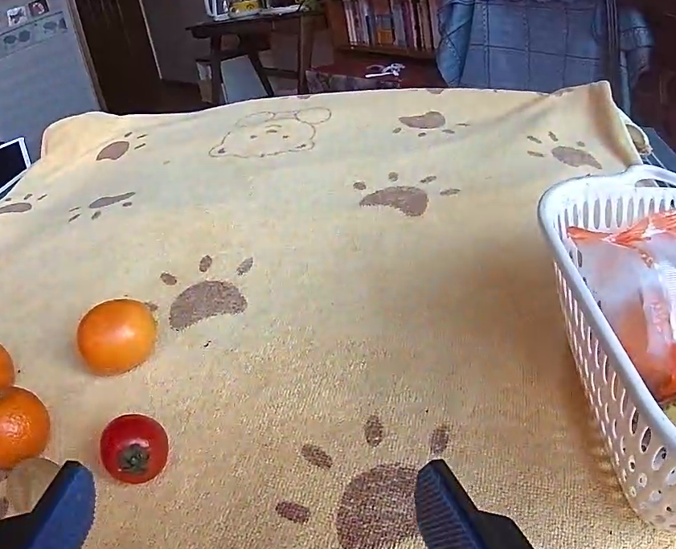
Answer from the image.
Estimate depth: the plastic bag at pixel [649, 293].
About 17.2 cm from the camera.
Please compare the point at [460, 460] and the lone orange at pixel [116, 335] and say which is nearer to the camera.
That's the point at [460, 460].
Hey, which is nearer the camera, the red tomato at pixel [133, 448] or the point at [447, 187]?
Looks like the red tomato at pixel [133, 448].
